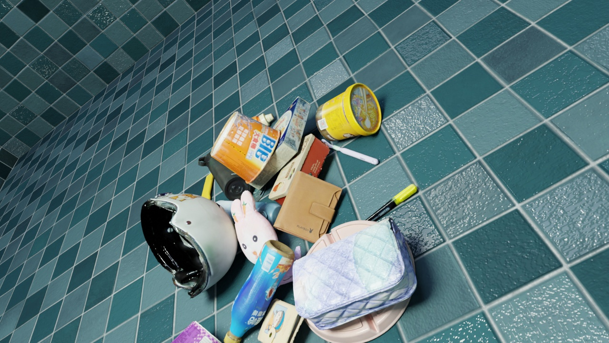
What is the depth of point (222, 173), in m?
1.160
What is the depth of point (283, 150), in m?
1.061
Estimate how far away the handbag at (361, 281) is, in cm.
70.9
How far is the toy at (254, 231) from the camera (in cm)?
93.5
